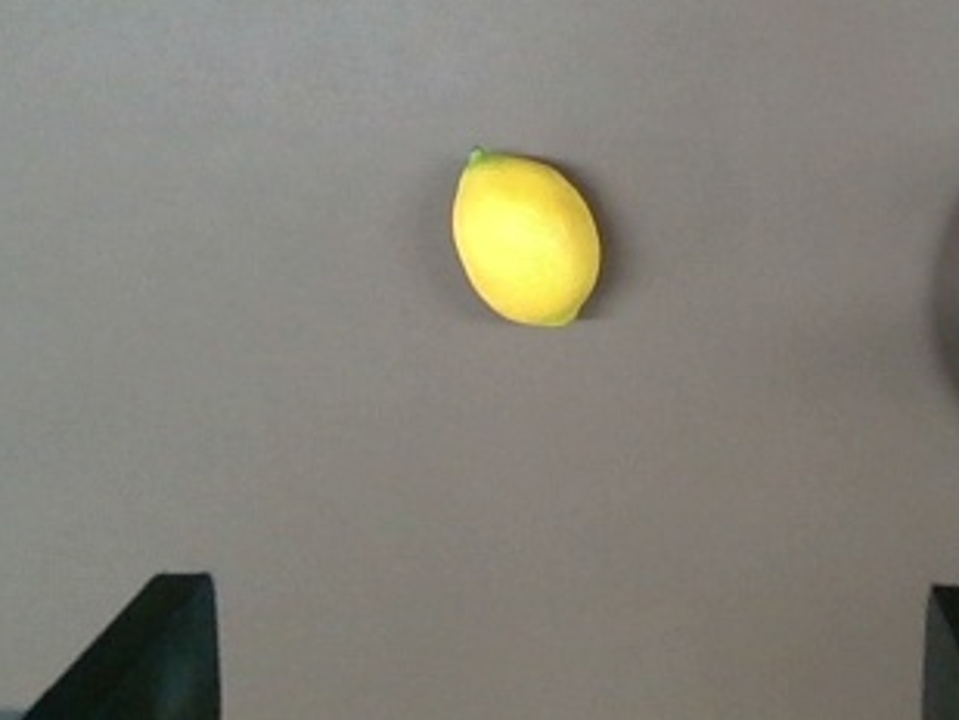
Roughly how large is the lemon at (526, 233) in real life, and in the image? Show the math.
Actual size ≈ 7.6 cm
Opposite edges: (512, 322), (538, 162)
Apparent size = √((538 - 512)² + (322 - 162)²) = 162 px
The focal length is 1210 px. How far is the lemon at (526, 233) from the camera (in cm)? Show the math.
Depth = focal length · actual size / apparent size = 1210 · 7.6 / 162 = 56.8 cm
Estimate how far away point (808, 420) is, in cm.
61.5
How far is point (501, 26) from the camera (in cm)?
60.4
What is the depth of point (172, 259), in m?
0.619
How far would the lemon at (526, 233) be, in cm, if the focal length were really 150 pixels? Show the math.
Depth = focal length · actual size / apparent size = 150 · 7.6 / 162 = 7.0 cm
